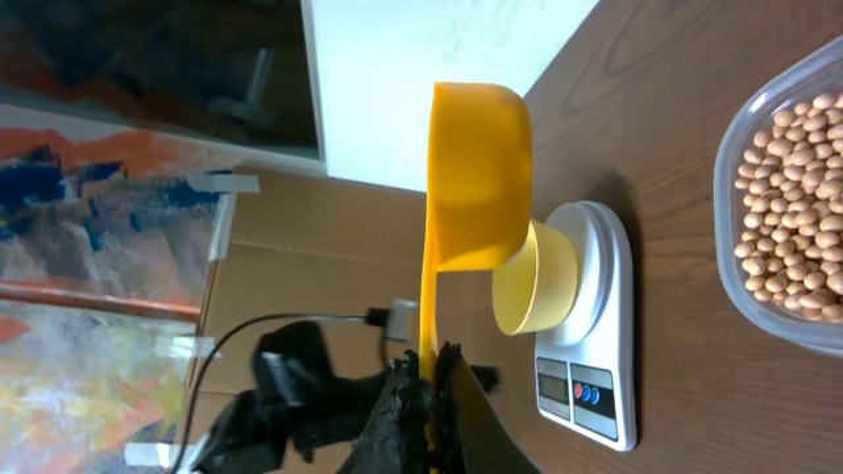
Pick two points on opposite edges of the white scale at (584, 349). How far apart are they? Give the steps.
Real size: about 21.2 cm
Edges: (580, 202), (587, 436)
Size in the image = sqrt((587 - 580)^2 + (436 - 202)^2) = 234 px
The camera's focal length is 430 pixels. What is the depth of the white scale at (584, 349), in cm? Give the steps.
Depth = focal length * real size / size in the image = 430 * 21.2 / 234 = 39.0 cm
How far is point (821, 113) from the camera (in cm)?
17.9
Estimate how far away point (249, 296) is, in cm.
112.5
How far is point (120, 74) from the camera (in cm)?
117.3
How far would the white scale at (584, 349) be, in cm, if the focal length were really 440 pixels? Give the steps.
Depth = focal length * real size / size in the image = 440 * 21.2 / 234 = 39.9 cm
